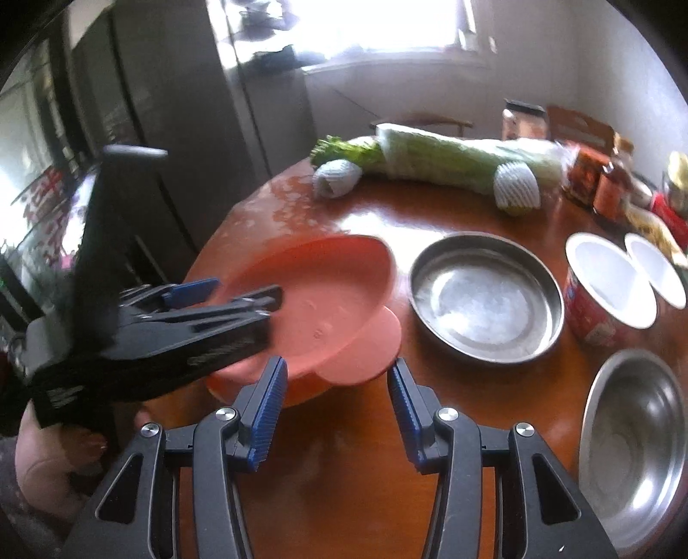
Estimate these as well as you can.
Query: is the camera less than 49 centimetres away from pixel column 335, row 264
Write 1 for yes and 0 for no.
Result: 1
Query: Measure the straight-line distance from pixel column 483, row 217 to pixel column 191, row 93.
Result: approx. 87.7 centimetres
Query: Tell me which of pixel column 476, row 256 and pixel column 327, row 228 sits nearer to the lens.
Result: pixel column 476, row 256
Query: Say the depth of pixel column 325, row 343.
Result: approx. 15.8 centimetres
